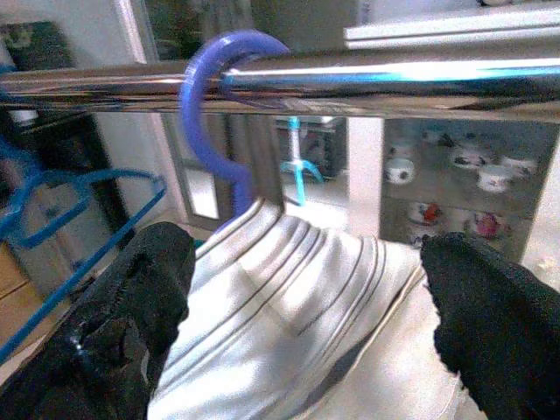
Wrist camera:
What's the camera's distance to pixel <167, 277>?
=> 79 millimeters.
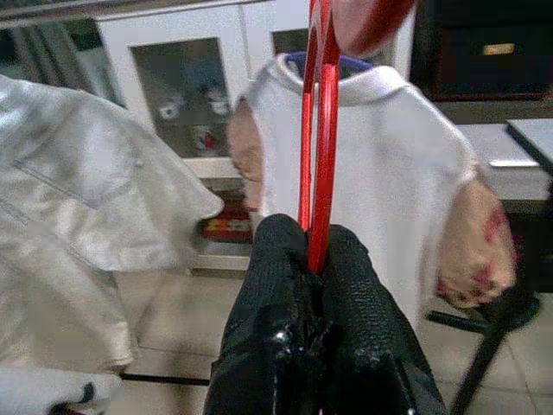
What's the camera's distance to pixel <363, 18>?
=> 55 millimeters.
